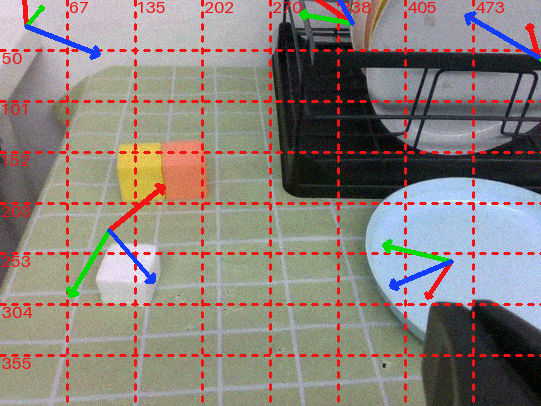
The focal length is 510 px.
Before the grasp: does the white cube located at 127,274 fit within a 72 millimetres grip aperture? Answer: Yep.
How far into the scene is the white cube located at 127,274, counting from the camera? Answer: 356 millimetres from the camera.
